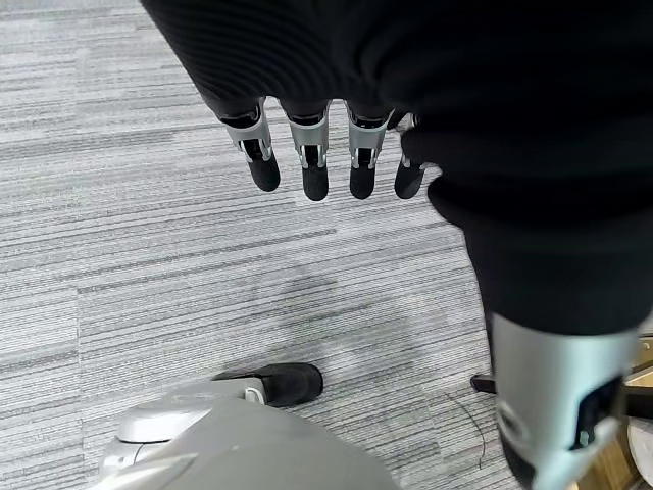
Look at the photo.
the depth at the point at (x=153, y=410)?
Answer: 8.8 inches
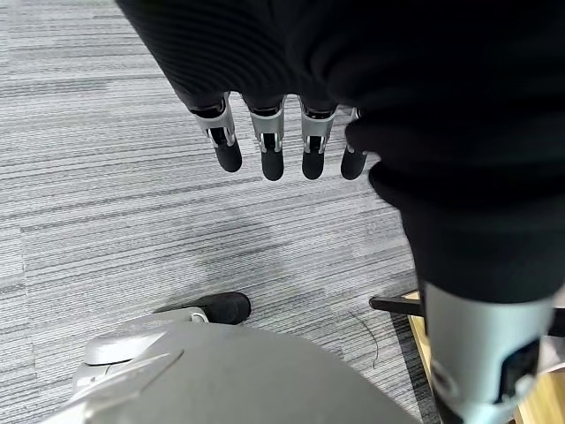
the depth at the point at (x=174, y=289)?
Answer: 21.5 inches
